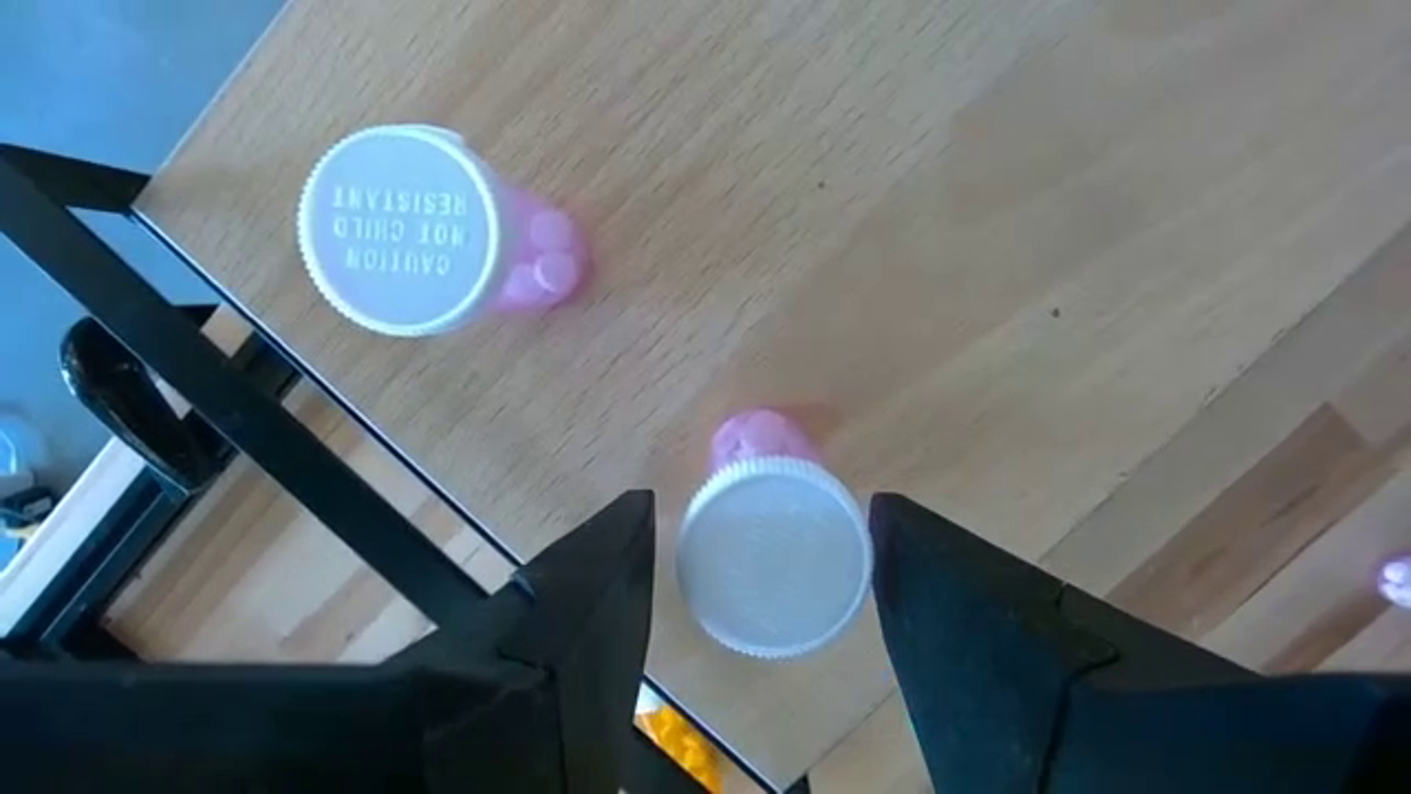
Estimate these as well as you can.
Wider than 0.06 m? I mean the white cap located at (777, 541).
No.

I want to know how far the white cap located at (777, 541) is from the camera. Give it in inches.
3.7

